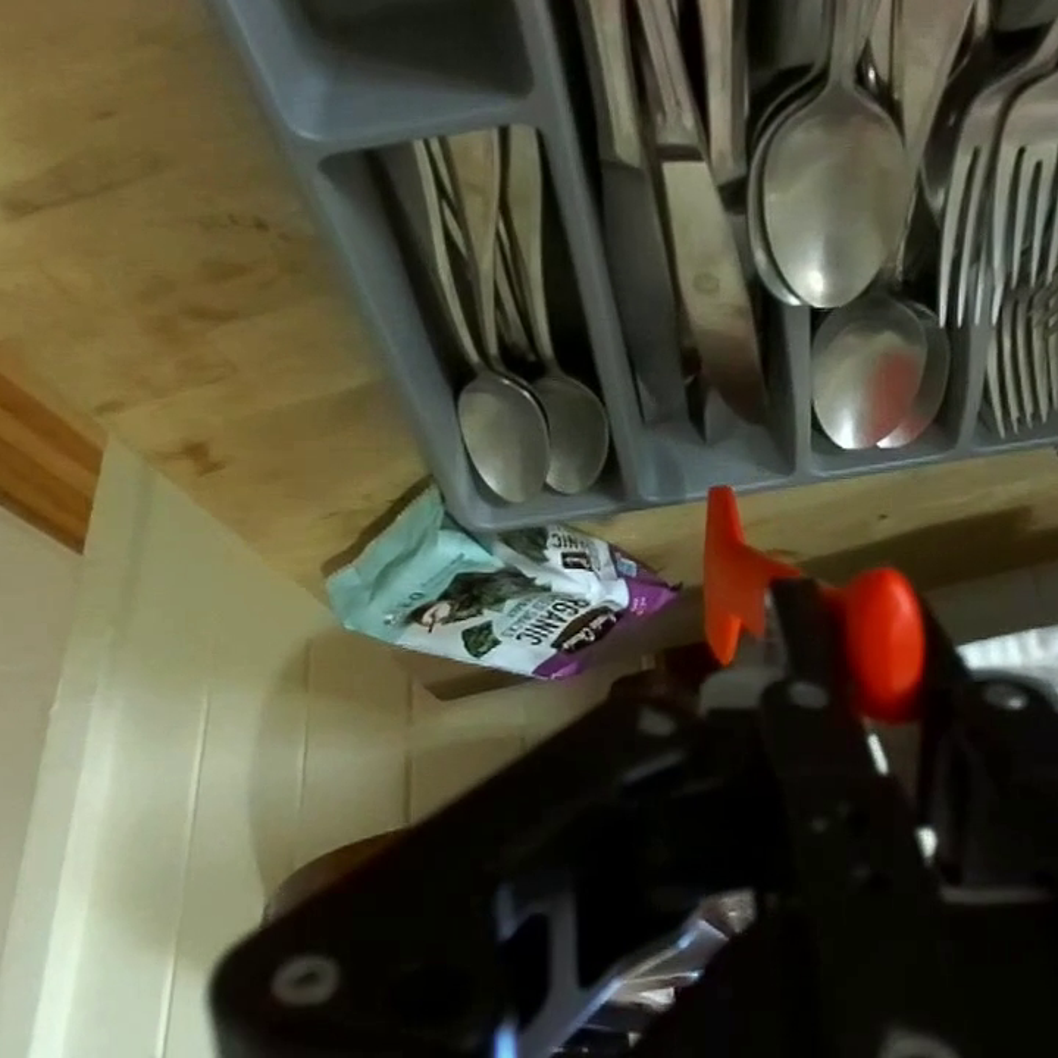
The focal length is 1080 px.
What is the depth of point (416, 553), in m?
0.45
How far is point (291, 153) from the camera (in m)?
0.27
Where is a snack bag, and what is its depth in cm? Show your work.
Pixel: (503, 588)
Endpoints: (360, 550), (627, 633)
Size in the image = √((627 − 360)² + (633 − 550)²) = 280 px
Actual size ≈ 13.1 cm
Distance = focal length × actual size ÷ size in the image = 1080 × 13.1 ÷ 280 = 50.5 cm
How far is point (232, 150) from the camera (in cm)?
31.7
